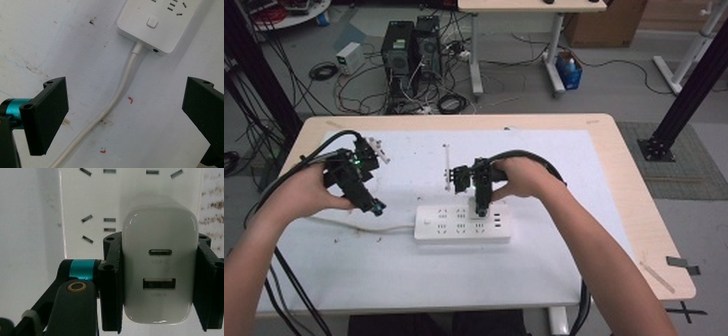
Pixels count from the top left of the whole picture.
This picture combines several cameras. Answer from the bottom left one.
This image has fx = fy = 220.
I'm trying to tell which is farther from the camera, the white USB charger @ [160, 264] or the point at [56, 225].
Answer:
The point at [56, 225].
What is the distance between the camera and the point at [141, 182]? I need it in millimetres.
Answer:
129 millimetres.
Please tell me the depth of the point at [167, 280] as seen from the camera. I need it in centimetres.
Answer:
9.4 centimetres.
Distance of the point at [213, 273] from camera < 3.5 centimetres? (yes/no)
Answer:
No.
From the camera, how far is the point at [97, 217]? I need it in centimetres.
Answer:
13.9 centimetres.
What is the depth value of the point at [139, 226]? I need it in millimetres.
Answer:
88 millimetres.
